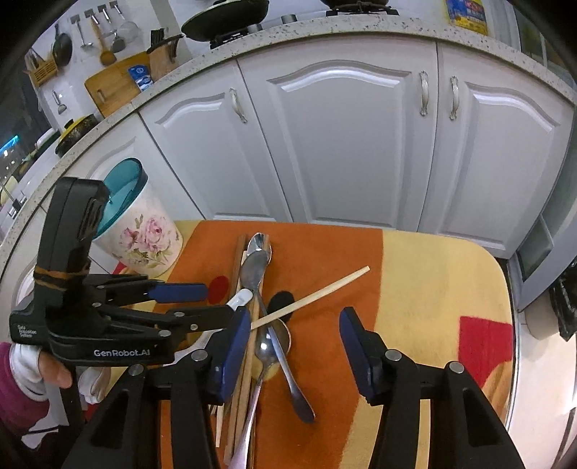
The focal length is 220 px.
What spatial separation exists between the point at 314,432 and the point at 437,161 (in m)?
0.585

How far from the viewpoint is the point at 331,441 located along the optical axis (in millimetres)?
126

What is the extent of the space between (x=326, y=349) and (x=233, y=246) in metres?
0.169

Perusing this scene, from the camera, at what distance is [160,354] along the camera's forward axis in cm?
9.6

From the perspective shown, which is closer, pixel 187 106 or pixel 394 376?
pixel 394 376

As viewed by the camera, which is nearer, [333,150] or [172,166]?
[333,150]

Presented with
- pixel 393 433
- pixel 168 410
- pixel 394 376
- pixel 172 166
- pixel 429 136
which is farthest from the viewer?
pixel 172 166

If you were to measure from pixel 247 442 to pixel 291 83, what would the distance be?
23.65 inches

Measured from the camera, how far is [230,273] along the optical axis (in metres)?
0.249

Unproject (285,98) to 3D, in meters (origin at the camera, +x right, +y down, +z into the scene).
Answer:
(-0.011, -0.371, 0.428)

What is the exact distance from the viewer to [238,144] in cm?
58.4

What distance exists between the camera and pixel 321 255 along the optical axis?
9.13 inches

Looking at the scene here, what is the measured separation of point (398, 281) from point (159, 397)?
0.203 meters

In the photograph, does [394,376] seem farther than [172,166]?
No

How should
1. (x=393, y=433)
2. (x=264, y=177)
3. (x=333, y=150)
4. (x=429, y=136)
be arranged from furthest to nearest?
(x=264, y=177), (x=333, y=150), (x=429, y=136), (x=393, y=433)

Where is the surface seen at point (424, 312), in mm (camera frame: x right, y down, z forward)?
(120, 50, 168)

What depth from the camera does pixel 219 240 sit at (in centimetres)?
28.7

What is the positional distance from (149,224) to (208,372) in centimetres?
23.1

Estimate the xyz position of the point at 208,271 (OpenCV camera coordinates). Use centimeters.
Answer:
(-9.9, 1.9, 25.9)

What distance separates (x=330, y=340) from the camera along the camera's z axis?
0.179 metres

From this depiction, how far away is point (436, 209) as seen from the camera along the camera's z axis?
54.4 centimetres

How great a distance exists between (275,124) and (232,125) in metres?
0.130

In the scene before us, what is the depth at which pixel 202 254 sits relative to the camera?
11.00 inches
